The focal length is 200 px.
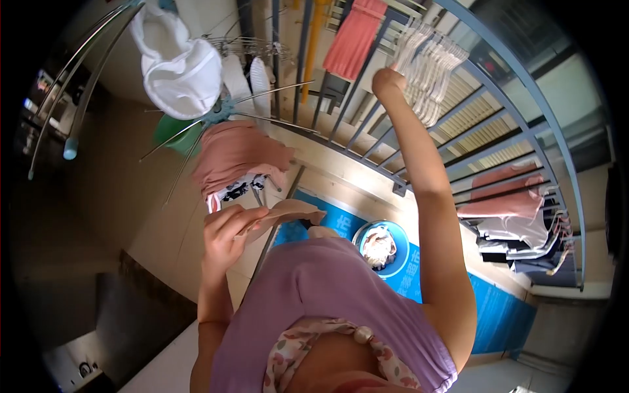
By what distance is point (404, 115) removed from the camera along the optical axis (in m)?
0.304

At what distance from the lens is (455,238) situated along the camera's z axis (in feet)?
0.790

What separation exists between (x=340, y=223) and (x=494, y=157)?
41.85 inches

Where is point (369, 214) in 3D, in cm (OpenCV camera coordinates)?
(40.1, 2.6, 143.6)

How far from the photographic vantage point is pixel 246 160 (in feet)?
1.711

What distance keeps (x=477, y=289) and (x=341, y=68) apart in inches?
97.25

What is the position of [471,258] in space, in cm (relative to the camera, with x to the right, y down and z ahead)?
(155.5, 47.4, 149.7)

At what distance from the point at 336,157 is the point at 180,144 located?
105.5cm

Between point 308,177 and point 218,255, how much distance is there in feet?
3.964

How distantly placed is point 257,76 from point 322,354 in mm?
705

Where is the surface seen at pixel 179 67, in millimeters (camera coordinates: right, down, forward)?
(-216, -232, 206)

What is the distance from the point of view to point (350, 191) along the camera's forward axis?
1.419 meters

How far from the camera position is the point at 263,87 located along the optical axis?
0.576 m

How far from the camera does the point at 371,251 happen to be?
1137mm

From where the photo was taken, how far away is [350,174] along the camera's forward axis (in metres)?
1.356

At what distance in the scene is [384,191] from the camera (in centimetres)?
139.5

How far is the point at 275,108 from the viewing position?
3.423ft

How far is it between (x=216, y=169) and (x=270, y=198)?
87.2 cm
